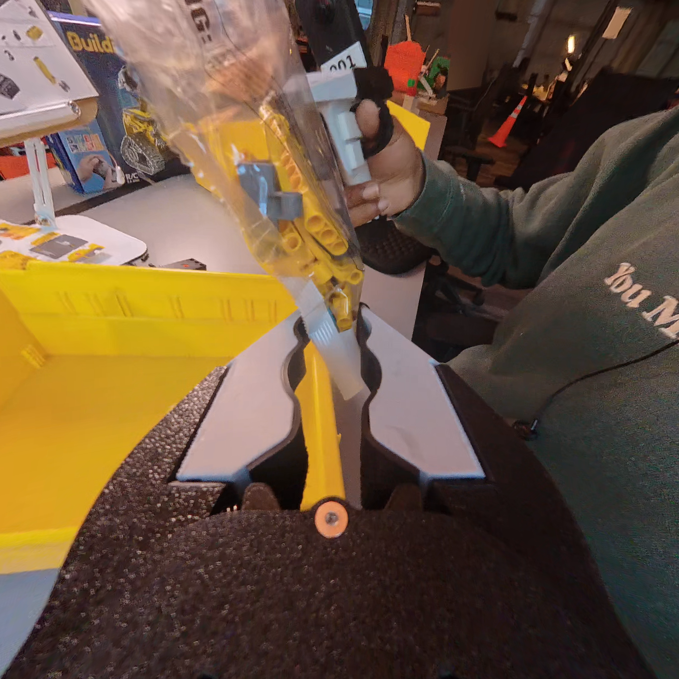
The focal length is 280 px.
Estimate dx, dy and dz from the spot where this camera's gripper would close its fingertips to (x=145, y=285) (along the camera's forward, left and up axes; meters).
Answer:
(0.113, 0.181, 0.036)

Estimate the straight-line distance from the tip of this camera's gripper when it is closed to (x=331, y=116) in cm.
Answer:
13.6

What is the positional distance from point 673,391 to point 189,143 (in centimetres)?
24.8

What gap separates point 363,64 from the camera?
0.815 ft

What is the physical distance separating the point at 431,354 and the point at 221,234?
0.43m

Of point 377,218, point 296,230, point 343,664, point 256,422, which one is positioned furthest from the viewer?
point 377,218

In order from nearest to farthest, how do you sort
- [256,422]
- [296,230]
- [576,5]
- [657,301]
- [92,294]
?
1. [256,422]
2. [296,230]
3. [657,301]
4. [92,294]
5. [576,5]

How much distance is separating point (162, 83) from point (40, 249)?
1.528ft

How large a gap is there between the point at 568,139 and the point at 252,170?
146.5cm

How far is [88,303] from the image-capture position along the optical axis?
267mm

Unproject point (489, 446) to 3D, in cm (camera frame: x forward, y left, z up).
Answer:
(7.0, -3.7, -2.6)

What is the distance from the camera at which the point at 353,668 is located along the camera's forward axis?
0.04m

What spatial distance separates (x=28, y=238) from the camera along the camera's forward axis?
0.40 metres

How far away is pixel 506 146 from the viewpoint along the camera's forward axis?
4.48m

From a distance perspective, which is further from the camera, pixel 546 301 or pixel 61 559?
pixel 546 301

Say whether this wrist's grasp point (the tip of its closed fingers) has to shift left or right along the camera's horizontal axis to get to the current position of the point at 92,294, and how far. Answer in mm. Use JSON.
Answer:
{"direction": "left", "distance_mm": 227}

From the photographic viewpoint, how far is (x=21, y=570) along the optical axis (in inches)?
6.67

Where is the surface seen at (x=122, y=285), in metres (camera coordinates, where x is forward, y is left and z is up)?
(0.262, 0.199, 0.049)

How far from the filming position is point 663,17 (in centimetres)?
397.3

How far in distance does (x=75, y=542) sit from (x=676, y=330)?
27.1cm

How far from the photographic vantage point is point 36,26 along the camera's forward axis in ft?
1.03

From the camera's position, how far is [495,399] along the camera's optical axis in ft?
0.87

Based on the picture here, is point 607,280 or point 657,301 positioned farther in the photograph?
point 607,280

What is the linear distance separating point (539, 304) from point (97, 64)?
71.1 cm

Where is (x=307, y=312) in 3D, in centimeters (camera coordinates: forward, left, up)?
(11.2, 1.3, 1.1)

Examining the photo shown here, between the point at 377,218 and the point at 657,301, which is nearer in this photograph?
the point at 657,301

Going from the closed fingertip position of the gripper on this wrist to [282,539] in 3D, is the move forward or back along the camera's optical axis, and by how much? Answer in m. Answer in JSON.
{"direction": "back", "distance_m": 0.103}
